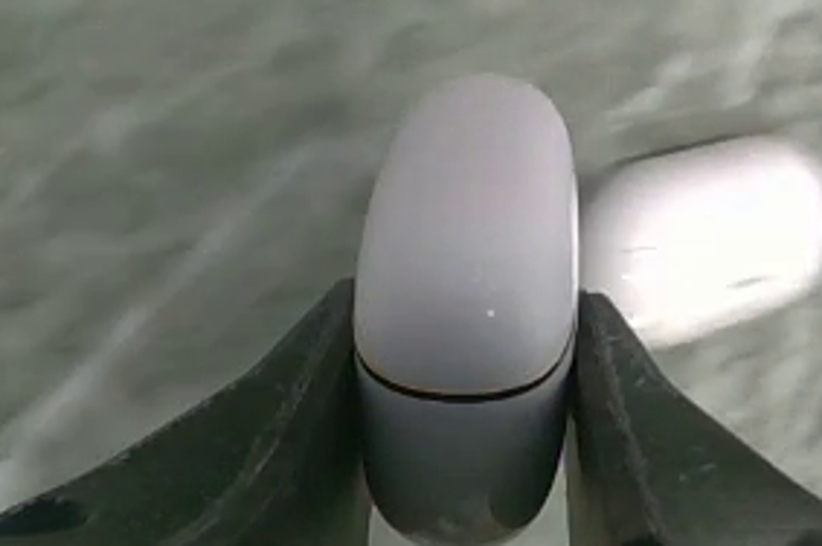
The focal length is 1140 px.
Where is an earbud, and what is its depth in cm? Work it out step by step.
Pixel: (466, 277)
Opposite edges: (355, 312), (576, 312)
Span in the image = 576 - 355 = 221 px
True span ~ 2.3 cm
Distance = focal length * true span / span in the image = 1140 * 2.3 / 221 = 11.9 cm
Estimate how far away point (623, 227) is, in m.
0.227
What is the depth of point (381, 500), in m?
0.122
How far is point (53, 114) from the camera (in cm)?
18.4
